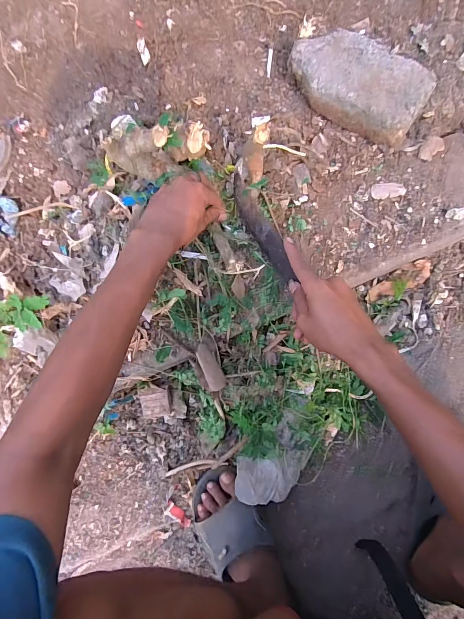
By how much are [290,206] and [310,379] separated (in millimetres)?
273

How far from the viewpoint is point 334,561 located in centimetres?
54.8

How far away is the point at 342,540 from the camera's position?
1.825 ft

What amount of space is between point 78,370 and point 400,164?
0.541 m

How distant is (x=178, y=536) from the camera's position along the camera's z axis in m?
0.582

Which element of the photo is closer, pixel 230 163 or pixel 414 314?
pixel 230 163

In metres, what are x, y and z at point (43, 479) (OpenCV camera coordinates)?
(-0.139, 0.125, 0.253)

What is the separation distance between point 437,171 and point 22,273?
65.2 cm

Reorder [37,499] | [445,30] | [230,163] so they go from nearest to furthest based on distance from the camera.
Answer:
[37,499] < [230,163] < [445,30]

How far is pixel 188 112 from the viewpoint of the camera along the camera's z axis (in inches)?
21.96

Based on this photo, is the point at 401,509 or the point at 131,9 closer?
the point at 401,509

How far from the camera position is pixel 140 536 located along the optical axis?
23.12 inches

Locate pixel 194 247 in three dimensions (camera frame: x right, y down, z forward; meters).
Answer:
(-0.055, -0.091, 0.504)

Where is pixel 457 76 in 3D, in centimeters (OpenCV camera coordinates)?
(36.6, -37.9, 55.9)

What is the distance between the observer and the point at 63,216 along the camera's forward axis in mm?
542

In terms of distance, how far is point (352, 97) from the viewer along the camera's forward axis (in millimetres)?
489

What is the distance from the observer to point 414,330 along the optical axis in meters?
0.597

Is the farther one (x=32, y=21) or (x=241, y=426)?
(x=32, y=21)

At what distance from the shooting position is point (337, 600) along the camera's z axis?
53.1 cm

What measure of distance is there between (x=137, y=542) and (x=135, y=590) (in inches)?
14.30

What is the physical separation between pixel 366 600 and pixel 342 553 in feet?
0.232

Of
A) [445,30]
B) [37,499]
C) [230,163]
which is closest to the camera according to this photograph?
[37,499]

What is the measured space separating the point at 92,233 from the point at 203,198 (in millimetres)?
195
